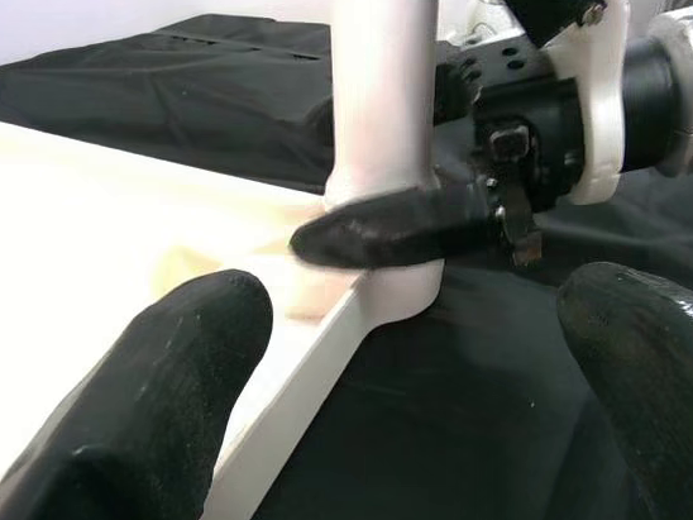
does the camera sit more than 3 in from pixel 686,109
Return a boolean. true
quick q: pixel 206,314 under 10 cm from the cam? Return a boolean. true
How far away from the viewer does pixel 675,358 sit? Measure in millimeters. around 66 mm
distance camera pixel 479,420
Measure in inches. around 7.6 in
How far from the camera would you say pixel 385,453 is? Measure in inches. around 7.3 in
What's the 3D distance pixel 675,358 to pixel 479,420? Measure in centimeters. around 13.7 cm
